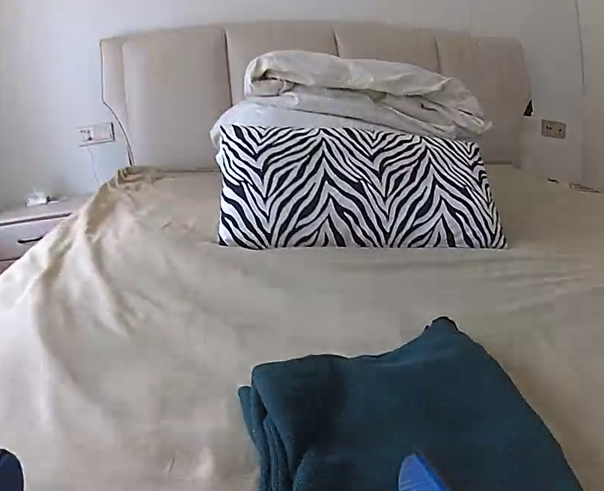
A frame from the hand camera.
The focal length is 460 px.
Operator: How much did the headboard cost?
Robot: Can't tell from the photo.
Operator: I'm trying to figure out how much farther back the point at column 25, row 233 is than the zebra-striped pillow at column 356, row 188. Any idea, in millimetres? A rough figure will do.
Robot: 715
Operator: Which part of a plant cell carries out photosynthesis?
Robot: The chloroplast.
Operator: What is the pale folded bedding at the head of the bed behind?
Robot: It is behind the pillow with the animal-style pattern.
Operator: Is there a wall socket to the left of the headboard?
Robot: Yes, there is.
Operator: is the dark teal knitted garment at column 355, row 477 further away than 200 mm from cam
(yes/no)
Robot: yes
